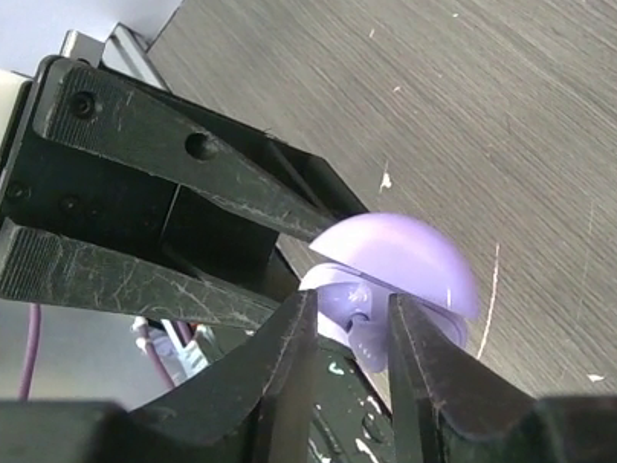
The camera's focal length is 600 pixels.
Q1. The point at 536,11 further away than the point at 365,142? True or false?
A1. False.

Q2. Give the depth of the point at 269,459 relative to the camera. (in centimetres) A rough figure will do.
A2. Maybe 8 centimetres.

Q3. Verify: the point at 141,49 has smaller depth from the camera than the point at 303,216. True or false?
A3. False.

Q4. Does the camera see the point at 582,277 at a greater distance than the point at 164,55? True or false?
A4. False.

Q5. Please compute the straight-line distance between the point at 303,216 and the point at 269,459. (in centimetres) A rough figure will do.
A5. Somewhere around 10 centimetres.

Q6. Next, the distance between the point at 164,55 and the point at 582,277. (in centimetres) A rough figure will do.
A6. Around 46 centimetres, point to point.

